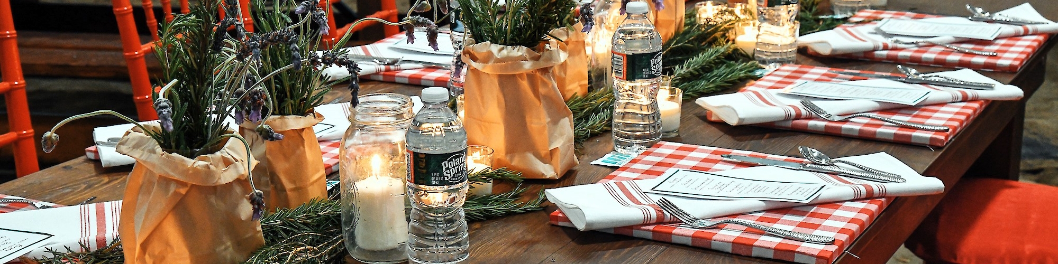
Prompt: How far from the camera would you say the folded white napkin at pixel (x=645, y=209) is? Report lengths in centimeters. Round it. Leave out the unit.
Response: 176

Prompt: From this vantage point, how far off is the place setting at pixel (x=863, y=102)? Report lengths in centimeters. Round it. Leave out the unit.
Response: 222

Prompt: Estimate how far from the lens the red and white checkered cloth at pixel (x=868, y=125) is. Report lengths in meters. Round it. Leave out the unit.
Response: 2.14

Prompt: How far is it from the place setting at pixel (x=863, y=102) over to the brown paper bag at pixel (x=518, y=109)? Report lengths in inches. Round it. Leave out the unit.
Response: 23

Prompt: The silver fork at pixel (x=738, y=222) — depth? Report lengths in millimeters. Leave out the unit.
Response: 1747

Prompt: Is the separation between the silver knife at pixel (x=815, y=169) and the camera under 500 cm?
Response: Yes.

